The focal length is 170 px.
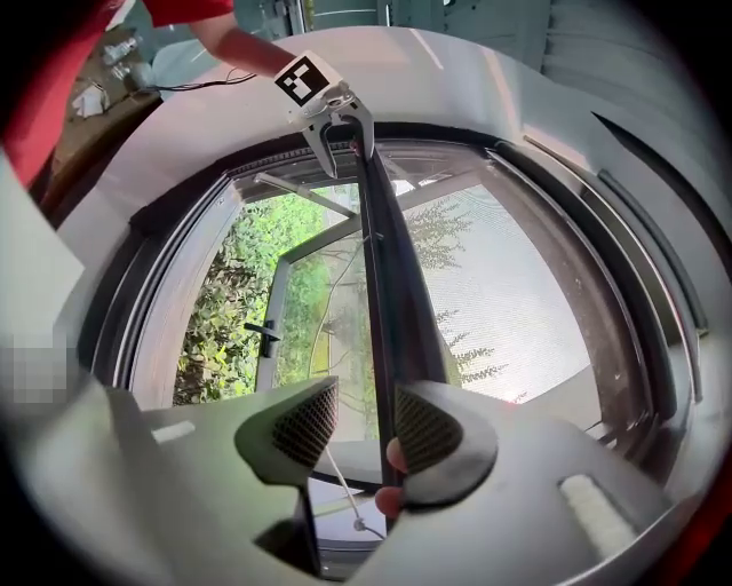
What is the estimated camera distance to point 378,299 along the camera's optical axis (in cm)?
12.3

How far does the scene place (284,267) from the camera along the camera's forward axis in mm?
652

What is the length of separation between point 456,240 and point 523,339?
259mm

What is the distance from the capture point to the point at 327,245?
0.604 metres

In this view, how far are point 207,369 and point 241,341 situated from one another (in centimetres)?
16.0

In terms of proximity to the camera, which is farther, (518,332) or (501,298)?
(501,298)

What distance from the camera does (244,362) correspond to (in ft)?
1.675

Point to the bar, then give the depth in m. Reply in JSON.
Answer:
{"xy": [382, 262], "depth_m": 0.134}

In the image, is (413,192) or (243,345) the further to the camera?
(243,345)

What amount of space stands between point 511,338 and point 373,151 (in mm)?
405

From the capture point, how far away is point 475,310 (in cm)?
30.7

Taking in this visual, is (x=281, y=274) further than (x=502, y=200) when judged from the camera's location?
Yes

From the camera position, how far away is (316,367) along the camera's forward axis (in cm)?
42.1

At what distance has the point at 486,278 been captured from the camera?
318 mm

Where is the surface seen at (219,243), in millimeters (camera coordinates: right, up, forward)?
(-385, 135, 381)

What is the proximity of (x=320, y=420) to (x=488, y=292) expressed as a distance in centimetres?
36.2

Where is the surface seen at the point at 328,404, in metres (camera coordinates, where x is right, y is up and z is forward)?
(-0.020, -0.065, 0.091)

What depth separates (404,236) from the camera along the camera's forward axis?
133mm

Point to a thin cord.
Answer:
(349, 497)
